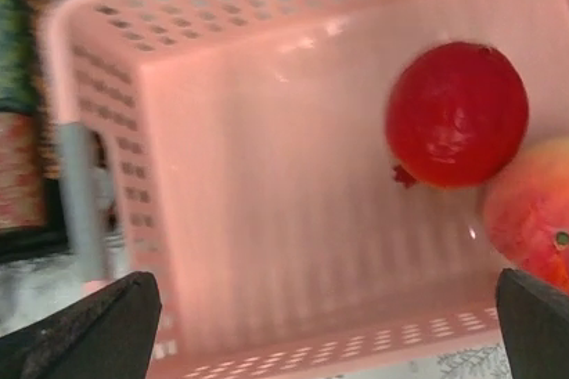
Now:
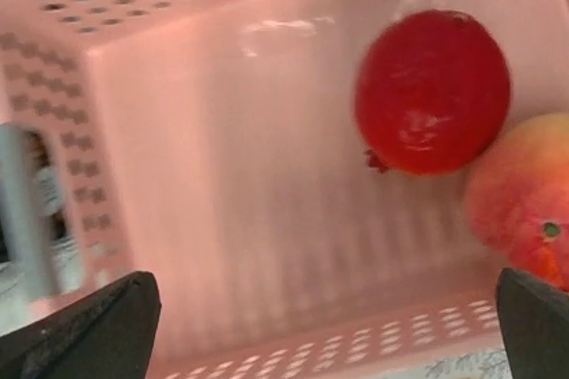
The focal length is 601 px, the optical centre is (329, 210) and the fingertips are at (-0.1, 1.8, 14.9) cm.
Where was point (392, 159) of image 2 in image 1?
[418, 172]
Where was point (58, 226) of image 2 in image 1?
[111, 220]
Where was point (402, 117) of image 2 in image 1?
[430, 132]
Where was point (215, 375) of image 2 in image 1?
[242, 367]
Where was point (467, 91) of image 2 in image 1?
[489, 112]
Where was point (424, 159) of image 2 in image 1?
[448, 172]
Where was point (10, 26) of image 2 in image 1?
[82, 39]
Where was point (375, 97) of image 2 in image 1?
[406, 114]
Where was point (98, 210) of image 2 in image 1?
[144, 210]
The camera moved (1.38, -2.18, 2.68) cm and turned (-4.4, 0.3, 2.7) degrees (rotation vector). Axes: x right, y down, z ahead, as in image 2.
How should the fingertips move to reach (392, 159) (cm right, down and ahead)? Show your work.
Same point in image 1: (418, 172)
Lens distortion: small
Without the rotation = (418, 172) rotated by (4.4, -0.3, -2.7) degrees = (413, 121)
Shift in y = 121 - 159 = -38 px
Pixels from centre = 121 - 210 = -89 px
Depth = (focal length * move down - pixels from centre * move ahead) / shift = (601 * (-2.18) - (-89) * 2.68) / (-38) = (-1310.18 - (-238.52)) / (-38) = -1071.66 / (-38) = 28.2 cm
Right of the camera = (x - centre x) * depth / focal length = (392 - 329) * 28.2 / 601 = 3.0 cm
Down from the camera = (y - centre y) * depth / focal length = (159 - 210) * 28.2 / 601 = -2.4 cm
From the fingertips = (right, down, depth) - fingertips = (3.0, -2.4, 28.2) - (-0.1, 1.8, 14.9) = (3.1, -4.2, 13.3) cm
Between the fingers? no
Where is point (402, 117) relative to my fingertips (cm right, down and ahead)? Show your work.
Same point in image 1: (430, 132)
Lens distortion: small
Without the rotation = (430, 132) rotated by (4.4, -0.3, -2.7) degrees = (423, 80)
Shift in y = 80 - 117 = -37 px
Pixels from centre = 80 - 210 = -130 px
Depth = (focal length * move down - pixels from centre * move ahead) / shift = (601 * (-2.18) - (-130) * 2.68) / (-37) = (-1310.18 - (-348.4)) / (-37) = -961.78 / (-37) = 26.0 cm
Right of the camera = (x - centre x) * depth / focal length = (402 - 329) * 26.0 / 601 = 3.2 cm
Down from the camera = (y - centre y) * depth / focal length = (117 - 210) * 26.0 / 601 = -4.0 cm
From the fingertips = (right, down, depth) - fingertips = (3.2, -4.0, 26.0) - (-0.1, 1.8, 14.9) = (3.3, -5.8, 11.1) cm
Between the fingers? no
